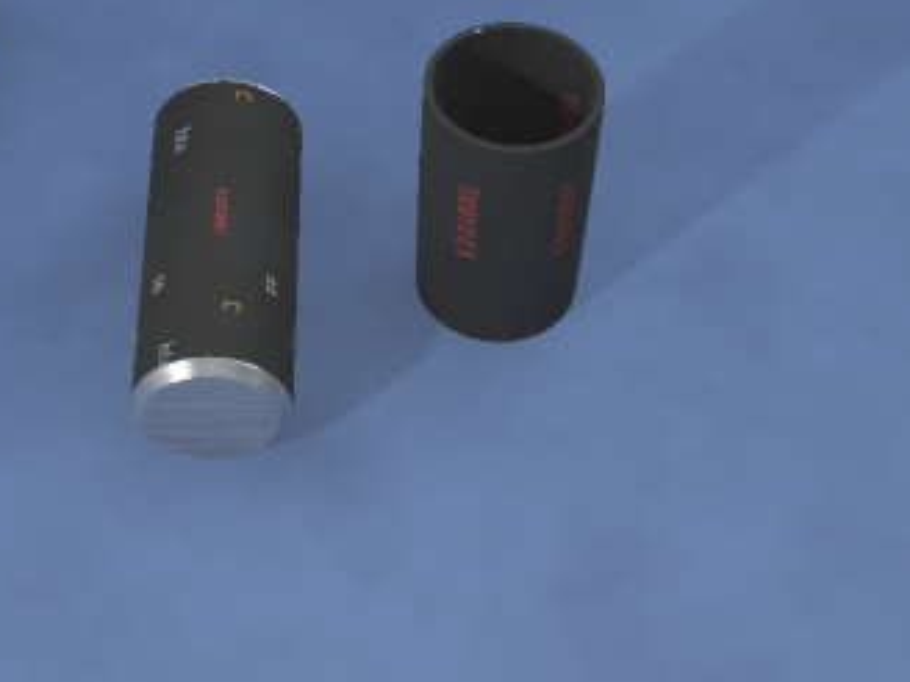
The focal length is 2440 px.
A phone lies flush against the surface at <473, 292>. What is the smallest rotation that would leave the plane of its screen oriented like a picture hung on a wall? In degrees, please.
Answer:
1 deg
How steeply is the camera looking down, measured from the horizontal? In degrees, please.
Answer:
51 deg
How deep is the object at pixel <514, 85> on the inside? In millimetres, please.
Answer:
90 millimeters
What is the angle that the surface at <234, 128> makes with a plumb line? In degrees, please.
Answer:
82 deg
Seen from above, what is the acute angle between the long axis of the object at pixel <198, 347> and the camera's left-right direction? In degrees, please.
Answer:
89 deg
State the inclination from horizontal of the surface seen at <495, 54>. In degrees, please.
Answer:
90 deg
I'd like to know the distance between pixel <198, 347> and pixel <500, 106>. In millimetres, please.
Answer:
144 millimeters
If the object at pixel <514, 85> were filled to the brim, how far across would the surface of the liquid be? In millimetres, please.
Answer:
54 millimeters
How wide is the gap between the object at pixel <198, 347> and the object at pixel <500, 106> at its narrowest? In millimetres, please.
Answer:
41 millimeters
